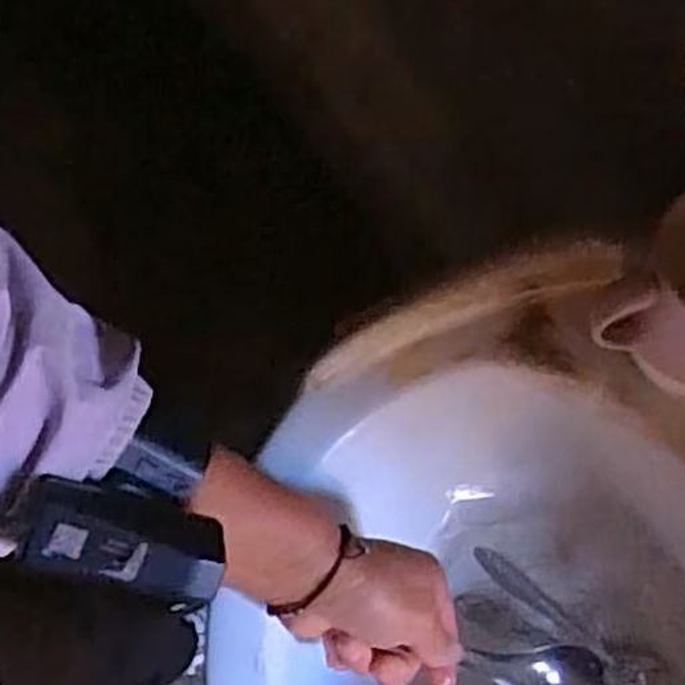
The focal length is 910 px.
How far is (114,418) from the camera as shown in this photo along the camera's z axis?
0.36 meters

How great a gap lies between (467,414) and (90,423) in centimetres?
23.2

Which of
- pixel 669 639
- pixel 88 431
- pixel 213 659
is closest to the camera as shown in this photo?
pixel 88 431

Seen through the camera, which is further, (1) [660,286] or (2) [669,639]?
(2) [669,639]

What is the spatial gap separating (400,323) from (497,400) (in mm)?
72

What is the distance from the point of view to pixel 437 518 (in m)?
0.54

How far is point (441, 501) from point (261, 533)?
0.17 meters

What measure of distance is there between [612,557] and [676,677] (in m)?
0.08

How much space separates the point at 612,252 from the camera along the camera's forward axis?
18.72 inches

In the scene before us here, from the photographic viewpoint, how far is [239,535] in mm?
392

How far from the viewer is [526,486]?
543 millimetres

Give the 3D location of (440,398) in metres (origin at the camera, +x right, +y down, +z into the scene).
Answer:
(0.055, 0.031, 0.502)

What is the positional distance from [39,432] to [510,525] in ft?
1.02

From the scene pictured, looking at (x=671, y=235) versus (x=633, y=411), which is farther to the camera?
(x=633, y=411)

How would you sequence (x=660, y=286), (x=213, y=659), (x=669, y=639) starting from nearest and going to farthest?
(x=660, y=286) < (x=213, y=659) < (x=669, y=639)

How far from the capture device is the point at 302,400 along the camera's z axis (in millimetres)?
490

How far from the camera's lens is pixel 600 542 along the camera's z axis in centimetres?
54.4

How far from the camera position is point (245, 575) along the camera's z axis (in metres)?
0.41

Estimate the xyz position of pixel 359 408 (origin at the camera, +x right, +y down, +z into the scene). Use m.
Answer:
(0.010, 0.036, 0.493)

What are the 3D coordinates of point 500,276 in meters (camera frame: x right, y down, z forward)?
(0.085, -0.036, 0.486)

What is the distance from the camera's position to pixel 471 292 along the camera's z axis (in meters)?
0.49

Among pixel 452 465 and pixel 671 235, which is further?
pixel 452 465

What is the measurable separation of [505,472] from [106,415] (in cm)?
26.5
